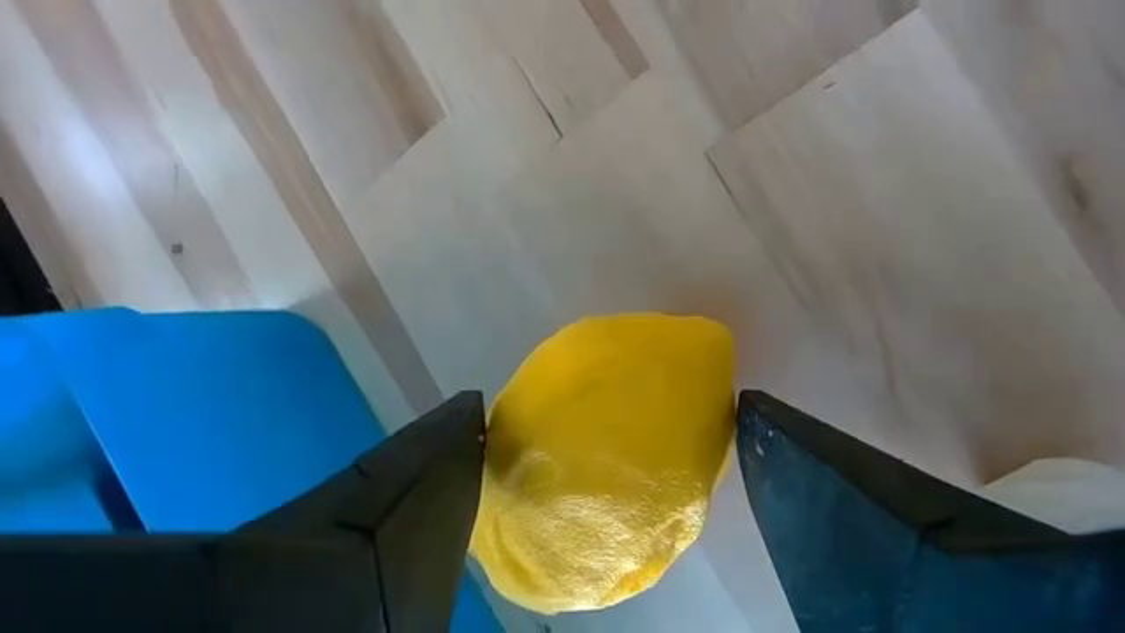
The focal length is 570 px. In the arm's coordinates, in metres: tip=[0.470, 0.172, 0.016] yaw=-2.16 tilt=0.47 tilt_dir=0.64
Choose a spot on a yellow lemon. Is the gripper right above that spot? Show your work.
Yellow lemon: at (607, 447)
Where the gripper would land: (618, 420)
Error right in the picture ~ 0.004 m
Error up in the picture ~ 0.001 m
Picture right, in the arm's axes = (cos(yaw), sin(yaw)) = (cos(-2.16), sin(-2.16)) = (-0.556, -0.831)
Picture up, in the arm's axes = (-sin(yaw), cos(yaw)) = (0.831, -0.556)
Move = error right * picture right + error up * picture up = 0.004 * (-0.556, -0.831) + 0.001 * (0.831, -0.556) = (-0.001, -0.004) m
Target = tip + move = (0.470, 0.172) + (-0.001, -0.004) = (0.469, 0.168) m
Distance to move = sqrt((-0.001)**2 + (-0.004)**2) = 0.004 m
Lined up (within 0.02 m)? 0.004 < 0.02, so yes
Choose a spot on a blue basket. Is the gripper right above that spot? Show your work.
Blue basket: at (178, 414)
Where the gripper would land: (618, 420)
Error right in the picture ~ -0.084 m
Error up in the picture ~ -0.001 m
Picture right, in the arm's axes = (cos(yaw), sin(yaw)) = (cos(-2.16), sin(-2.16)) = (-0.556, -0.831)
Picture up, in the arm's axes = (-sin(yaw), cos(yaw)) = (0.831, -0.556)
Move = error right * picture right + error up * picture up = -0.084 * (-0.556, -0.831) + (-0.001) * (0.831, -0.556) = (0.046, 0.070) m
Target = tip + move = (0.470, 0.172) + (0.046, 0.070) = (0.516, 0.242) m
Distance to move = sqrt(0.046**2 + 0.070**2) = 0.084 m
Lined up (within 0.02 m)? 0.084 >= 0.02, so no
